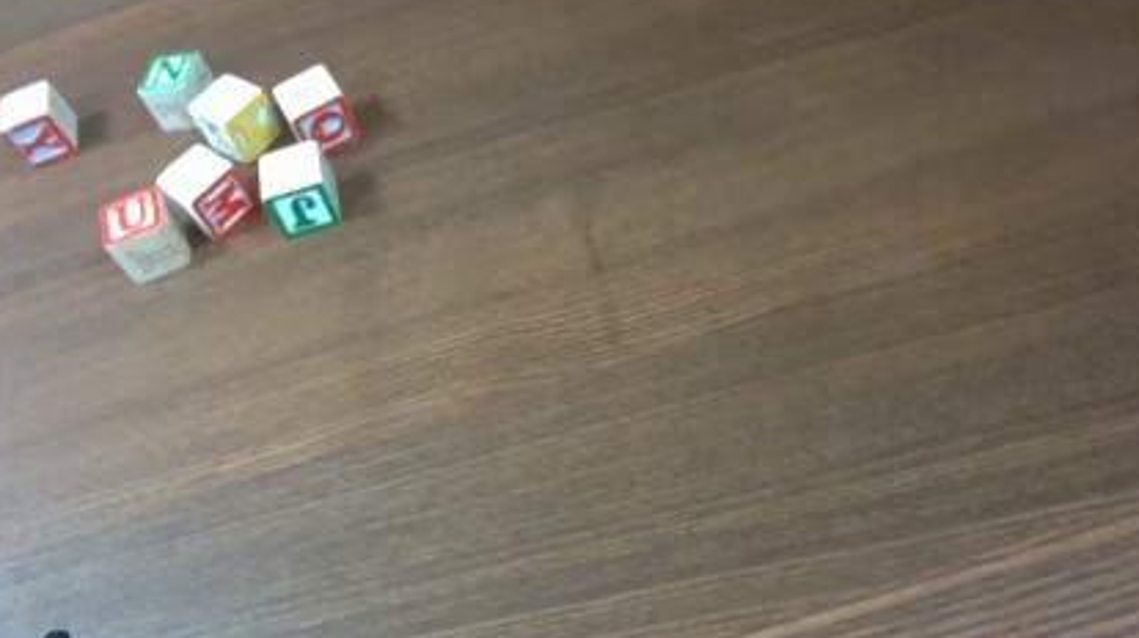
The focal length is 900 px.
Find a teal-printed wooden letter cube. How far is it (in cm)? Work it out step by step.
Location: (295, 177)
Opposite edges: (285, 150), (312, 231)
Span in pixels = sqrt((312 - 285)^2 + (231 - 150)^2) = 85 px
Actual span ≈ 4.0 cm
Distance from the camera = focal length * actual span / span in pixels = 900 * 4.0 / 85 = 42.4 cm
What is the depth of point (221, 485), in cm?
37.2
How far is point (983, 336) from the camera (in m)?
0.339
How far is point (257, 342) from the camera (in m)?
0.409
